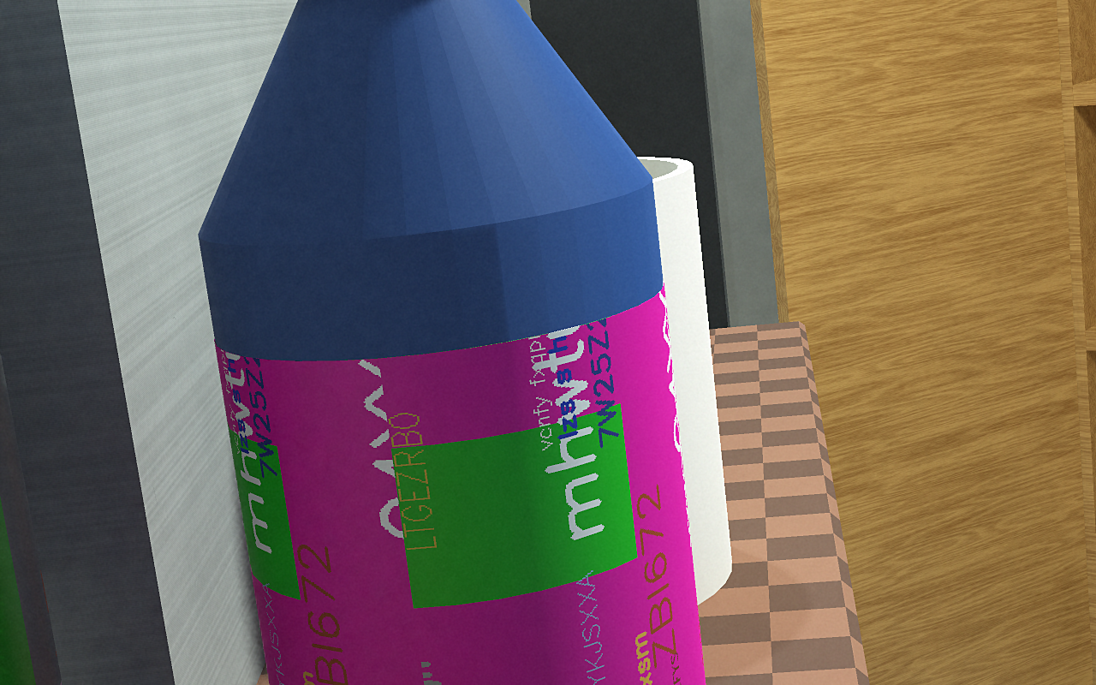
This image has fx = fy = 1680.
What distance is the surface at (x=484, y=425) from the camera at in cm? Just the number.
19.8
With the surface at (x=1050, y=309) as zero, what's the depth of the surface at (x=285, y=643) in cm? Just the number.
-122.8
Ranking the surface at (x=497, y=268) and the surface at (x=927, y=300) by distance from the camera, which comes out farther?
surface at (x=927, y=300)
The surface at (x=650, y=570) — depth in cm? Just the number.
21.3
